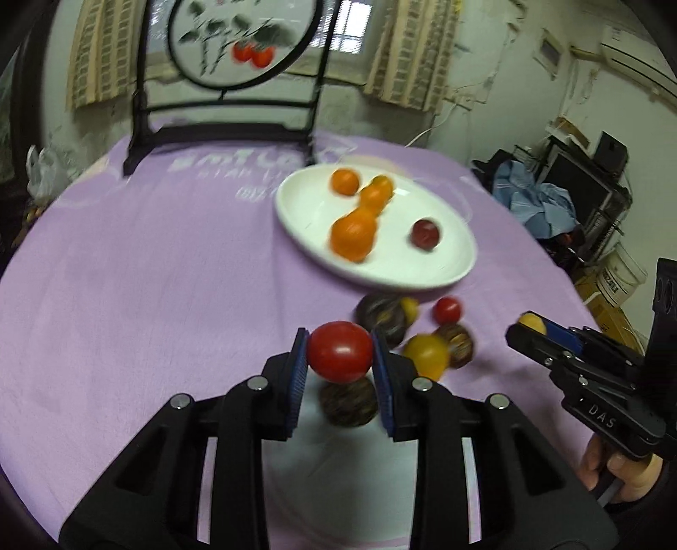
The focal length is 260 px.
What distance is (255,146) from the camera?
445 millimetres

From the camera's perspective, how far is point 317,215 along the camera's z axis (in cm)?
31.7

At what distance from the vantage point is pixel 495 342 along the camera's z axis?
0.765 ft

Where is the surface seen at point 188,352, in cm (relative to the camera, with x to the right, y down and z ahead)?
(-11.1, 6.2, 16.4)

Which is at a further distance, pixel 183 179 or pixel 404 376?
pixel 183 179

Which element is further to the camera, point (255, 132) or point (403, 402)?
point (255, 132)

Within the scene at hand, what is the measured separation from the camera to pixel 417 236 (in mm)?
299

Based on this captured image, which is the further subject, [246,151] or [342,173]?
[246,151]

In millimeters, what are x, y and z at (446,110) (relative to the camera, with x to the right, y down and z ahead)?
(519, -760, 1001)

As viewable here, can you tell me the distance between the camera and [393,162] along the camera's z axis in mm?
495

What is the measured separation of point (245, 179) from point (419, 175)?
33.2 centimetres

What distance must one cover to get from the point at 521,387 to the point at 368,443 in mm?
171

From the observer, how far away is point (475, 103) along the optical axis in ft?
3.241

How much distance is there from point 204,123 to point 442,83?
90.7 centimetres

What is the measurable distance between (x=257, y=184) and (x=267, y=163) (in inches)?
3.24

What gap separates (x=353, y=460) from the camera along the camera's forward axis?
137 mm

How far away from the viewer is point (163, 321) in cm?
17.3
